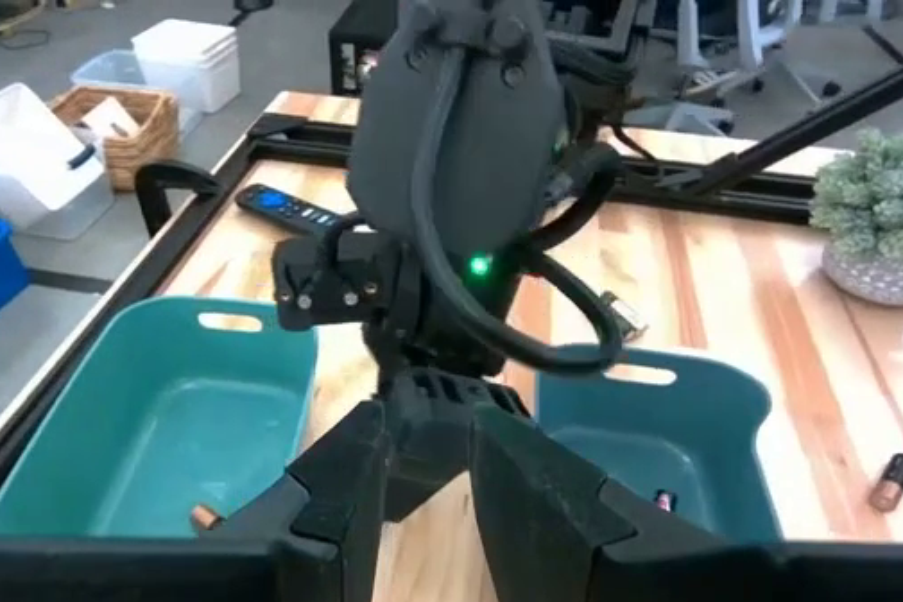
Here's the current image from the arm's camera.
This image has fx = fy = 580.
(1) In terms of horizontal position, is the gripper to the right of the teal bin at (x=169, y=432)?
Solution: yes
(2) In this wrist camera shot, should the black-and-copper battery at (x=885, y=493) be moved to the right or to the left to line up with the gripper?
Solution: left
